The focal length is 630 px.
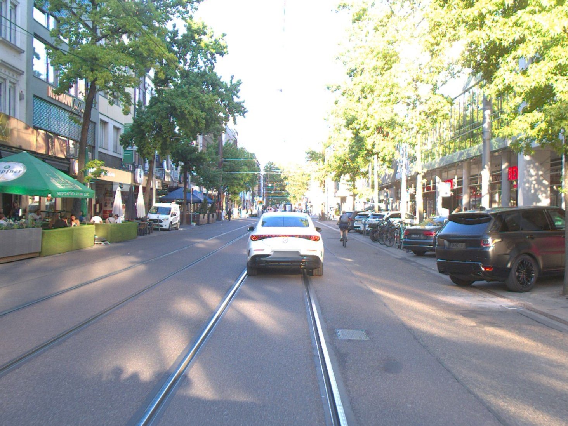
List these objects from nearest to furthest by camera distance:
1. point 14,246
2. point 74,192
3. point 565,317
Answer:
point 565,317 < point 14,246 < point 74,192

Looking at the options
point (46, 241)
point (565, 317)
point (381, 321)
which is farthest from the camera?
point (46, 241)

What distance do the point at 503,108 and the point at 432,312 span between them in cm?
488

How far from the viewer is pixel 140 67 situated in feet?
91.2

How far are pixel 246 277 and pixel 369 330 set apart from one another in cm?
662

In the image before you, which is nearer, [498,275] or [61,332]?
[61,332]

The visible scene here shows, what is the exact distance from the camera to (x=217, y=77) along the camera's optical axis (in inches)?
1690

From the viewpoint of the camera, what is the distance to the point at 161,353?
6.75m

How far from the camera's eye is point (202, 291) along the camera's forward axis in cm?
1202

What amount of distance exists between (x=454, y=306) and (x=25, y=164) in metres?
17.4

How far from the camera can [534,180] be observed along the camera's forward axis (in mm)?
24169

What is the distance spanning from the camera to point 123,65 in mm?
25488

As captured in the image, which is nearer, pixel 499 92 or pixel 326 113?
pixel 499 92

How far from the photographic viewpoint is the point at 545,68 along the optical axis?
11365mm

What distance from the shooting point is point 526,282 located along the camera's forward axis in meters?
13.2

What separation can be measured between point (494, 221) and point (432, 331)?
5499mm

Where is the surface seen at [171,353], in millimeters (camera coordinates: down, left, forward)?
(1440, 1206, 6758)

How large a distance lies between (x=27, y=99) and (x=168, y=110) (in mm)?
9057

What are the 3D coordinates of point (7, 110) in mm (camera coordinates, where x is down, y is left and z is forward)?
(-4634, 13146, 30107)

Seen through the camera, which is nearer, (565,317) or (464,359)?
(464,359)

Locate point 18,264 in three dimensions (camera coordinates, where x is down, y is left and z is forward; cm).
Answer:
(143, 768, 1833)

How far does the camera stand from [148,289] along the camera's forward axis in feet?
39.6

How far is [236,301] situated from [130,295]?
212 centimetres
